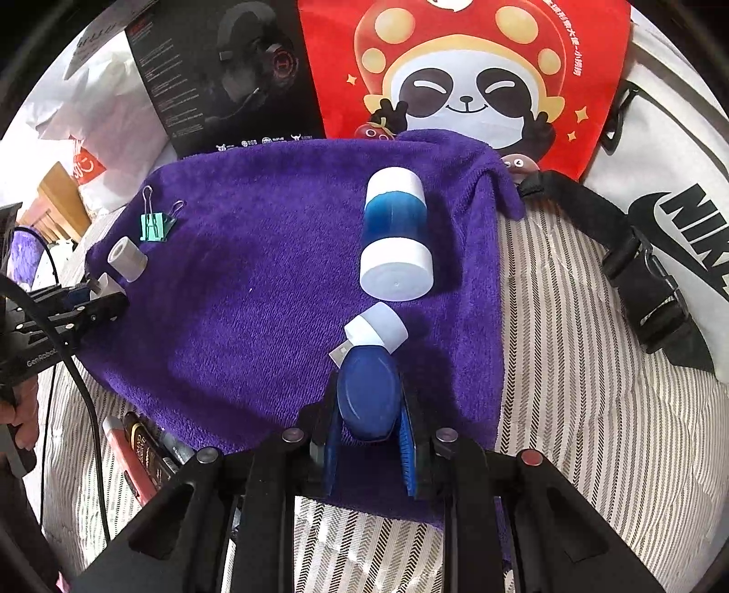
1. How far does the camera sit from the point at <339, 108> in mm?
178
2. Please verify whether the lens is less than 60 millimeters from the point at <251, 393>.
Nope
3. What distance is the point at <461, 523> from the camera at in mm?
44
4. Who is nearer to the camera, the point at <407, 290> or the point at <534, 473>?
point at <534, 473>
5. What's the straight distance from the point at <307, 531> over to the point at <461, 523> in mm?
96
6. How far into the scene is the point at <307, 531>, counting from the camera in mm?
100
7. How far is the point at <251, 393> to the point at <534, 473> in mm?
130
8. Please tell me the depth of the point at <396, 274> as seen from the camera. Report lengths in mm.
127
